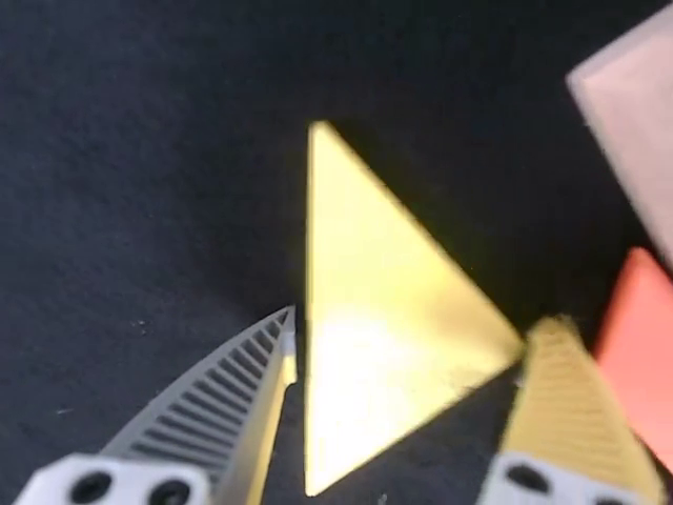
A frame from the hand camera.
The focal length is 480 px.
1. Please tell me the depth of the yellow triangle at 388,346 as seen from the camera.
10.9 cm
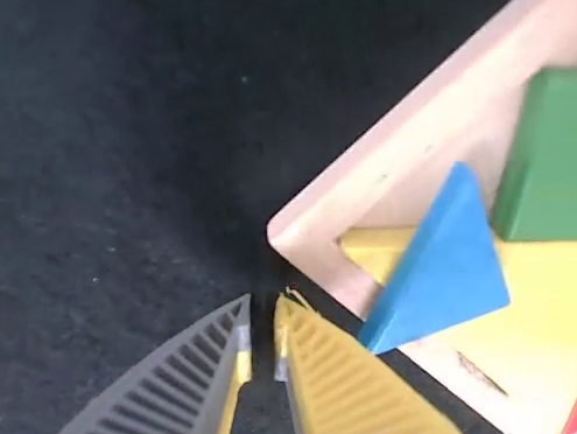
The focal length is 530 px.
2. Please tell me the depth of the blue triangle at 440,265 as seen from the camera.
11.1 cm
